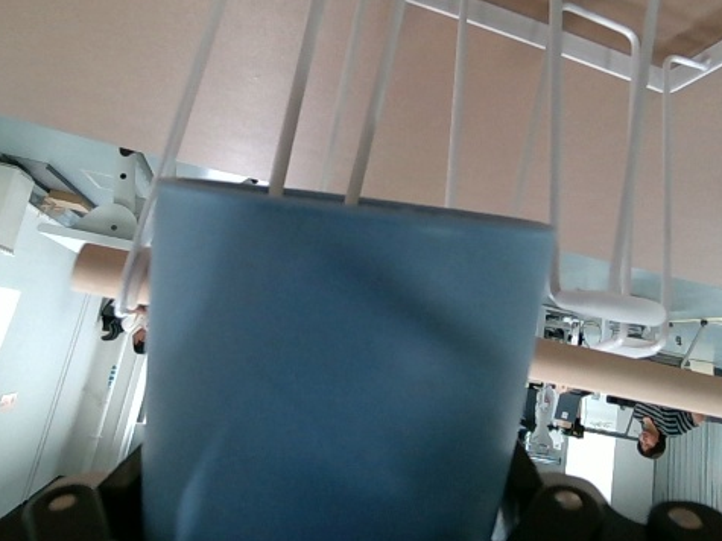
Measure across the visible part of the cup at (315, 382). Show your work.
Physical size ≈ 6.1 cm
Edges: (149, 367), (522, 402)
Size in the image = √((522 − 149)² + (402 − 367)²) = 375 px
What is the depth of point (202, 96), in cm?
45.6
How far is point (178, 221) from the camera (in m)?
0.09
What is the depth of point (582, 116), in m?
0.38
